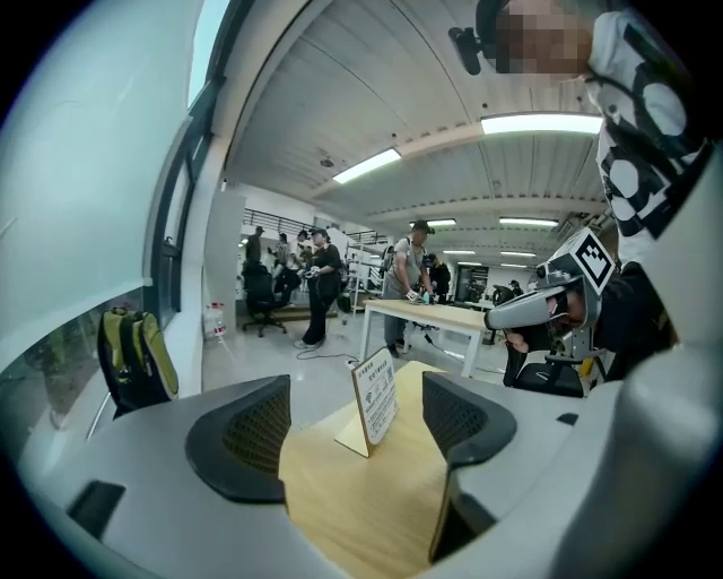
Q: Does this frame include the card stand?
A: yes
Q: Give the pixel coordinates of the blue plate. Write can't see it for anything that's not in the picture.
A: can't see it
